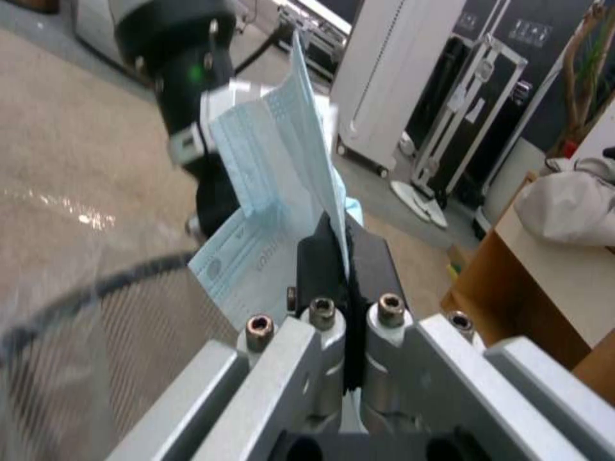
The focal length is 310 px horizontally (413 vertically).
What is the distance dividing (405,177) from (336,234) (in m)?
1.960

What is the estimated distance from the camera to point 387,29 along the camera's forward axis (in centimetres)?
147.9

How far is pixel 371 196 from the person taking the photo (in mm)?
1592

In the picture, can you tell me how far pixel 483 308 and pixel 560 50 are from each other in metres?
1.458

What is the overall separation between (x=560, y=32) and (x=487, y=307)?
1.530 m

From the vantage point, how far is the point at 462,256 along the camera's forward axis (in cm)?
146.2

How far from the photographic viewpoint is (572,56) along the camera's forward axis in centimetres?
162.6

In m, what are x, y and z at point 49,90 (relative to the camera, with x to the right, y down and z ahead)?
(-0.731, -0.299, 0.882)

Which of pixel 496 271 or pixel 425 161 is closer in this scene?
pixel 496 271

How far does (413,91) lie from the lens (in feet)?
5.228

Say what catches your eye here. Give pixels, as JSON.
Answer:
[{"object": "mask", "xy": [276, 186]}]

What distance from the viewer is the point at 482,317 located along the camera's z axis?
3.466 ft

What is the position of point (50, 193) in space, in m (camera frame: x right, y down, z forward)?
(-0.545, -0.061, 0.658)

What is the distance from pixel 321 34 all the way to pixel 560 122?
72.67 inches

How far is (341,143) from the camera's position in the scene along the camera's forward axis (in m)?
1.686

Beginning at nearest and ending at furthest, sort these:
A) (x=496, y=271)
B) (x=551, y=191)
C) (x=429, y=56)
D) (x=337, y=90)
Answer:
(x=551, y=191)
(x=496, y=271)
(x=429, y=56)
(x=337, y=90)

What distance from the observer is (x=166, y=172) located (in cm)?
89.8
